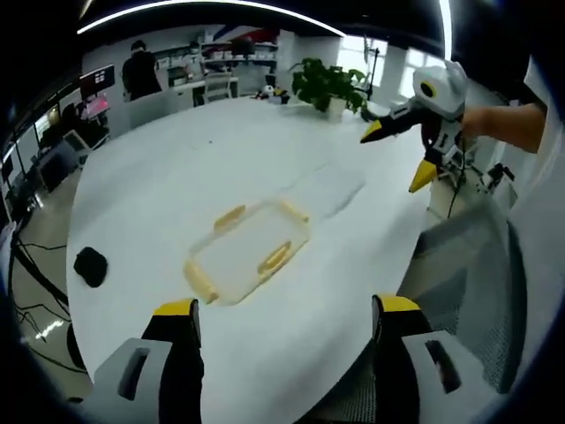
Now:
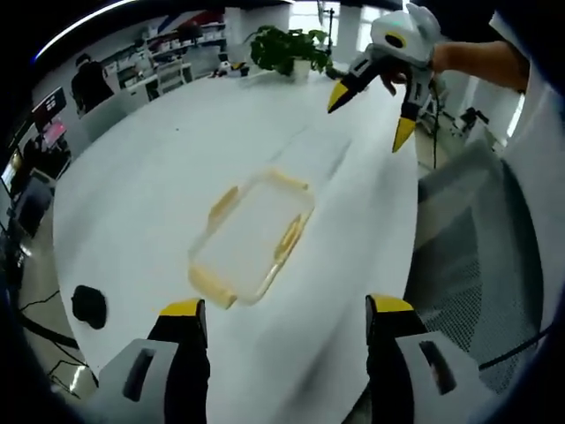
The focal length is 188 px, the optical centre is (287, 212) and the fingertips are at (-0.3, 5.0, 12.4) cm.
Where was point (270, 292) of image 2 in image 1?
[249, 299]
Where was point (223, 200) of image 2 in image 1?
[230, 215]
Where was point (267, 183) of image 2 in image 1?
[274, 208]
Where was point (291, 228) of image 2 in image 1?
[279, 251]
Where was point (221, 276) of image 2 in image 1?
[211, 276]
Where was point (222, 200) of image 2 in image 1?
[229, 214]
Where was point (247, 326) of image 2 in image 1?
[220, 322]
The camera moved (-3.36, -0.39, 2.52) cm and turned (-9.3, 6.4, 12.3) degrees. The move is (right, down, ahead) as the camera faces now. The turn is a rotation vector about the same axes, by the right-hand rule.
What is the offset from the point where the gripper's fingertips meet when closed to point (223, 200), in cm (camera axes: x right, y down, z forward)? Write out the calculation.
Match in image 1: (230, 215)
Lens distortion: small
With the camera's turn undone = (230, 215) rotated by (9.3, -6.4, -12.3) degrees = (205, 199)
Shift in x = 205 − 223 = -18 px
Pixels from centre = 205 − 287 = -82 px
Depth = (focal length × move right − pixels from centre × move ahead) ÷ shift = (188 × (-3.36) − (-82) × 2.52) ÷ (-18) = (-631.68 − (-206.64)) ÷ (-18) = -425.04 ÷ (-18) = 23.6 cm
Right of the camera ≈ -8.3 cm
Down from the camera ≈ -1.6 cm
Offset = (right, down, depth) − fingertips = (-8.3, -1.6, 23.6) − (-0.3, 5.0, 12.4) = (-8.0, -6.6, 11.2) cm
If I closed now, would that point be between the fingertips? no
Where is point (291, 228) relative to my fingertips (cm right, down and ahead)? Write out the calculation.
Match in image 1: (279, 251)
Lens distortion: small
With the camera's turn undone = (279, 251) rotated by (9.3, -6.4, -12.3) degrees = (263, 223)
Shift in x = 263 − 291 = -28 px
Pixels from centre = 263 − 287 = -24 px
Depth = (focal length × move right − pixels from centre × move ahead) ÷ shift = (188 × (-3.36) − (-24) × 2.52) ÷ (-28) = (-631.68 − (-60.48)) ÷ (-28) = -571.2 ÷ (-28) = 20.4 cm
Right of the camera = (x − centre x) × depth ÷ focal length = (291 − 287) × 20.4 ÷ 188 = 0.4 cm
Down from the camera = (y − centre y) × depth ÷ focal length = (228 − 212) × 20.4 ÷ 188 = 1.7 cm
Offset = (right, down, depth) − fingertips = (0.4, 1.7, 20.4) − (-0.3, 5.0, 12.4) = (0.7, -3.3, 8.0) cm
If I closed now, would that point be between the fingertips? no
